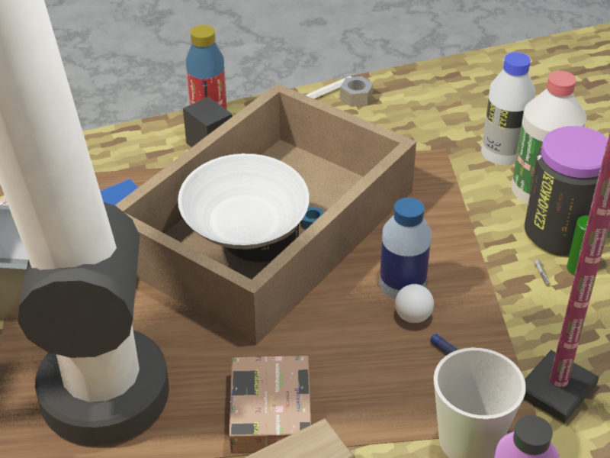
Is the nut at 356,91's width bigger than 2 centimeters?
Yes
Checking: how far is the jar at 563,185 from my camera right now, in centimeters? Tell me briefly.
108.8 centimeters, roughly.
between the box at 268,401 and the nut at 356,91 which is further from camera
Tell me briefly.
Looks like the nut.
